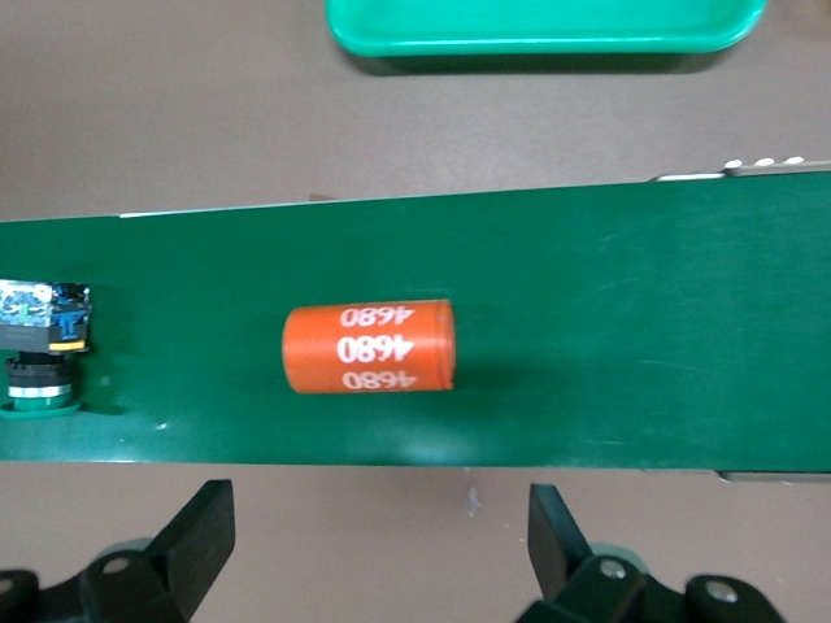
> Is it an upward or downward move in the gripper's image to point at the green-capped button near (40, 365)? Reply in plain English.
To face the green-capped button near (40, 365) head-on, the arm should shift in its camera frame up.
> How deep is the orange cylinder near (370, 347) relative to the fingertips, in the gripper's pointing direction (millimetres)? Reply in plain English.
The fingertips would draw level with the orange cylinder near (370, 347) after a forward move of 68 millimeters.
> How far is the green-capped button near (40, 365) in front of your fingers, counting only the direction they point (millimetres)? Reply in plain English.
In the pointing direction, the distance still to close between the jaws and the green-capped button near (40, 365) is 126 millimeters.
